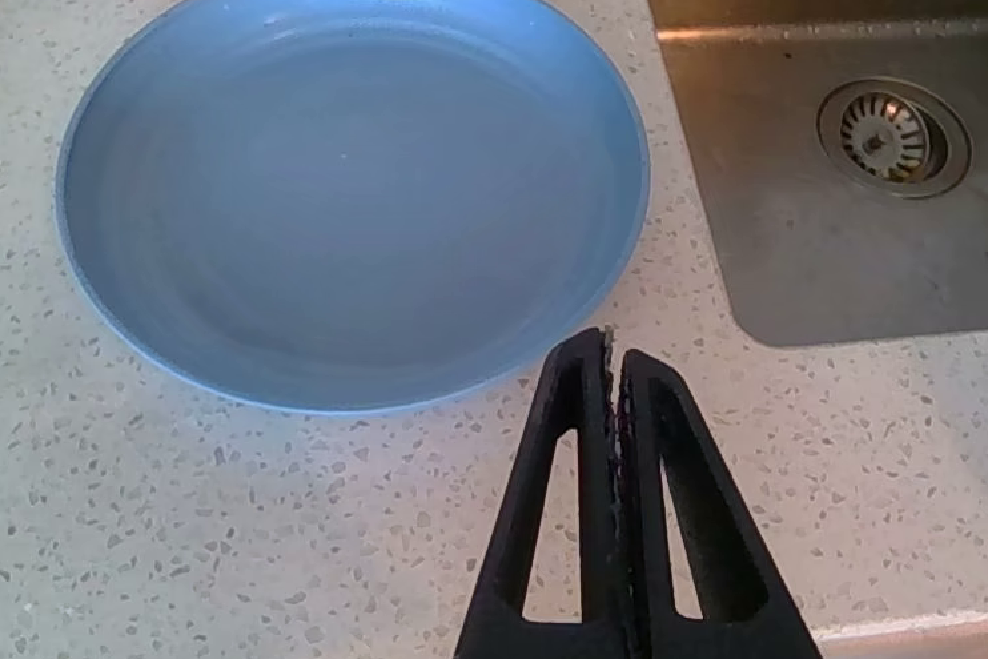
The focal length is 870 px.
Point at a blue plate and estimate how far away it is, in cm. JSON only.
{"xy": [353, 176], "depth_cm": 30.9}
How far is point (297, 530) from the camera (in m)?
0.252
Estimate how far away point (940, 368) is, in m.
0.295
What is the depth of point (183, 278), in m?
0.276
